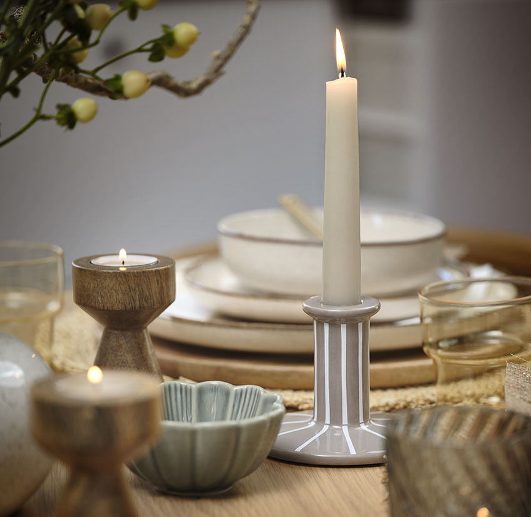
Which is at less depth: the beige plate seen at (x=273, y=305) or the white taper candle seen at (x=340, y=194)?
When the beige plate seen at (x=273, y=305) and the white taper candle seen at (x=340, y=194) are compared by distance to the camera, the closer is the white taper candle.
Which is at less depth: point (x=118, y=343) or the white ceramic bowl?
When point (x=118, y=343) and the white ceramic bowl are compared by distance to the camera, the closer is point (x=118, y=343).
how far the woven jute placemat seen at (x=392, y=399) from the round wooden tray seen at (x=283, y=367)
The distance separating the woven jute placemat seen at (x=392, y=399) and the round wooden tray seen at (x=283, y=367) is roughly 7.8 cm.
